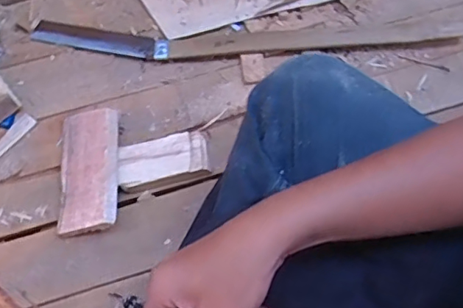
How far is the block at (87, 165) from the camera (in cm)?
64.8
